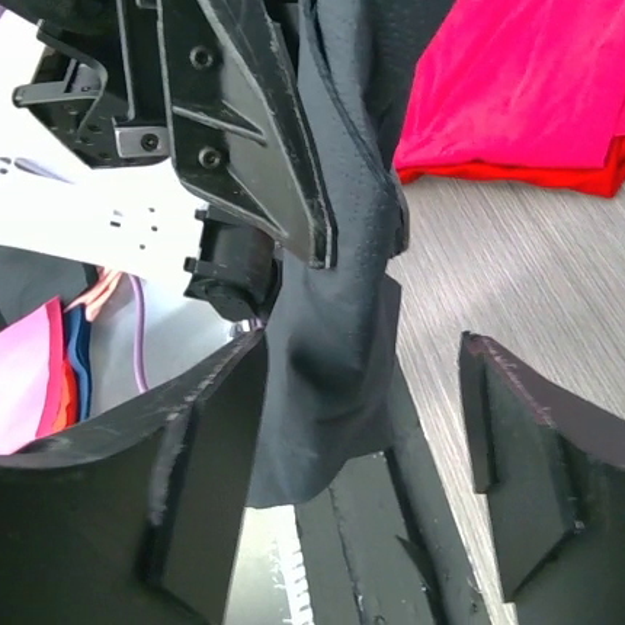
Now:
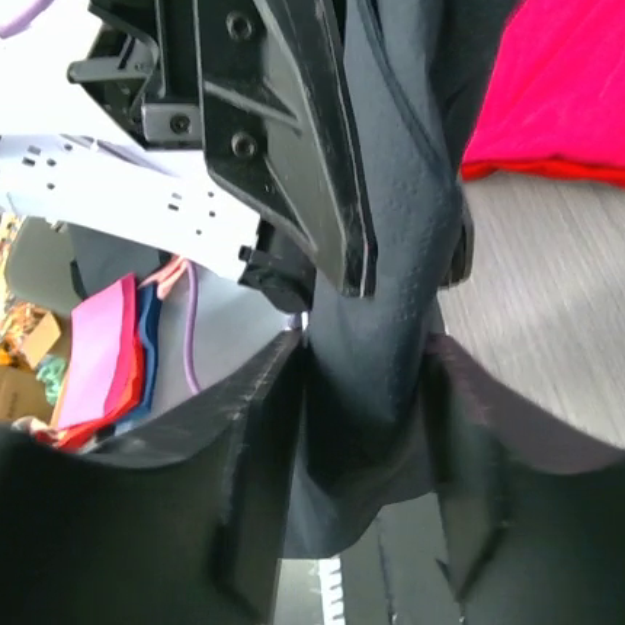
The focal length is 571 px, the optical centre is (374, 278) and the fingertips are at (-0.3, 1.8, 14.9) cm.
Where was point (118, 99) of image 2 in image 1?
[65, 120]
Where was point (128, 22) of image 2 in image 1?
[77, 48]
